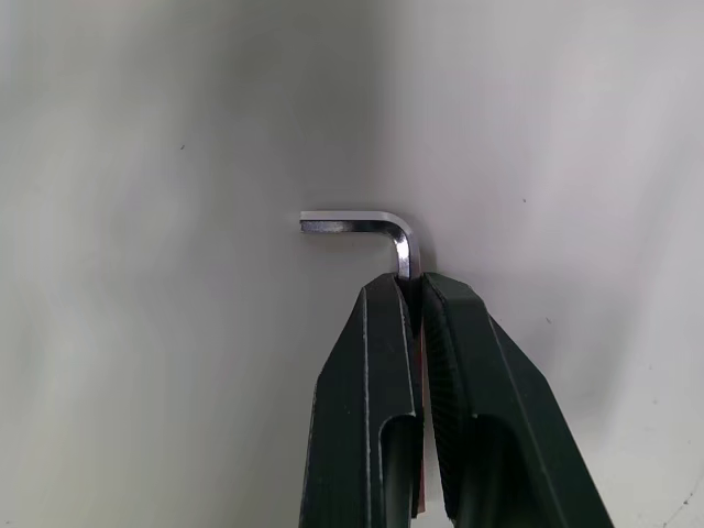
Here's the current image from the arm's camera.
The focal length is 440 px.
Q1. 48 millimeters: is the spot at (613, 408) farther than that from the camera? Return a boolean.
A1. true

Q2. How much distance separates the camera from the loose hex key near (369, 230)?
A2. I'd say 101 millimeters.

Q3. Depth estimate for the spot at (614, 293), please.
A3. That's 101 millimeters.

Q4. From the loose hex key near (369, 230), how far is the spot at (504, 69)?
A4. About 49 millimeters.

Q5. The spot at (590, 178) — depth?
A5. 101 millimeters or so.

